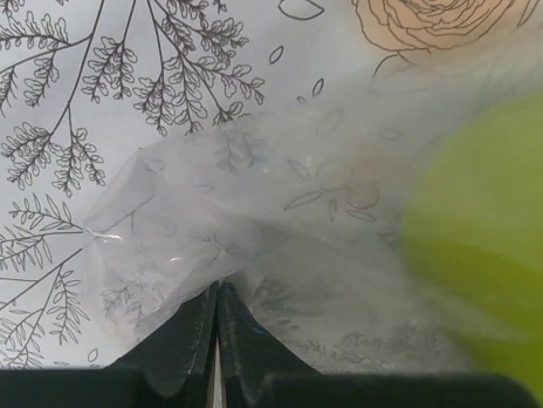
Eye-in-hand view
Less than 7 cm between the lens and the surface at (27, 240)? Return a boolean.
False
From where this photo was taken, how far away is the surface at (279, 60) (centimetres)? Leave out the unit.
11.4
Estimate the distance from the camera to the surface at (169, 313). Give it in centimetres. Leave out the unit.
15.7
